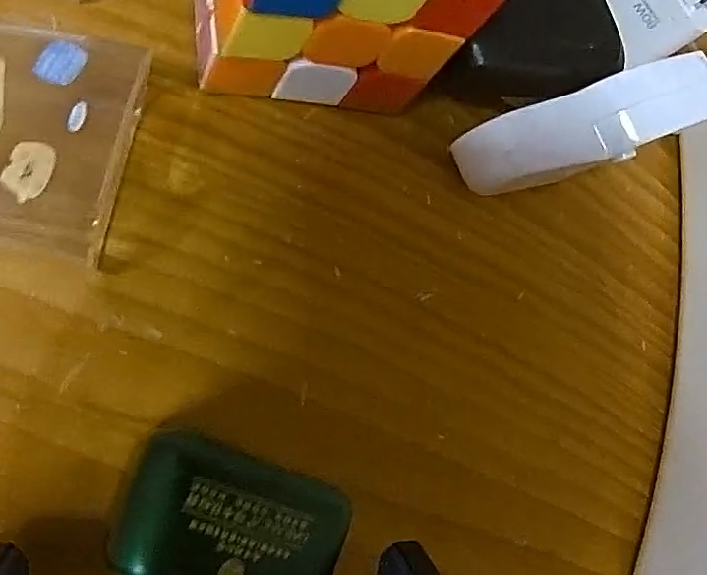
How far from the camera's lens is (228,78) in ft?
0.456

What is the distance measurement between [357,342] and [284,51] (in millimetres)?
70

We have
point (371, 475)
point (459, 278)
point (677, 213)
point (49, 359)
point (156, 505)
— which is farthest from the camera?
point (677, 213)

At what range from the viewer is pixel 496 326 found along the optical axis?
165 mm

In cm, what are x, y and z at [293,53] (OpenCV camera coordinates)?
(-1.1, -5.4, 13.1)

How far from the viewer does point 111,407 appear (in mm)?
117

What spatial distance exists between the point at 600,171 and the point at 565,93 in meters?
0.057

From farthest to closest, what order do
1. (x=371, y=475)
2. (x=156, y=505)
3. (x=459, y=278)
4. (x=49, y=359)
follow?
(x=459, y=278), (x=371, y=475), (x=49, y=359), (x=156, y=505)

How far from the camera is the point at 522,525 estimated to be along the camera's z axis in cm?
15.5

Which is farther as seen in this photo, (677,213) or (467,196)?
(677,213)

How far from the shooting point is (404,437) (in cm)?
14.4

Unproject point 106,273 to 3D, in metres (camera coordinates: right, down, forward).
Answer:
(-0.053, -0.004, 0.123)

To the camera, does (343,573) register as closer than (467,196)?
Yes

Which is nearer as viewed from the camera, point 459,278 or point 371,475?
point 371,475

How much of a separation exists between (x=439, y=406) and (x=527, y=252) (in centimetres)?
5.7

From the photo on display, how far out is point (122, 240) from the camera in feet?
0.416

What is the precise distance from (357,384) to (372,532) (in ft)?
0.115

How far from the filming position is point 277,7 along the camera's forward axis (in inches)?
4.48

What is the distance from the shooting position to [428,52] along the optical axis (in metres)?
0.138

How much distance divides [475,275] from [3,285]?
0.119 metres

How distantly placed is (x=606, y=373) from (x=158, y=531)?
0.150 m

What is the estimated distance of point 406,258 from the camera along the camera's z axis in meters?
0.157

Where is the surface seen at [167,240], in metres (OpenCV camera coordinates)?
(-0.041, -0.011, 0.131)
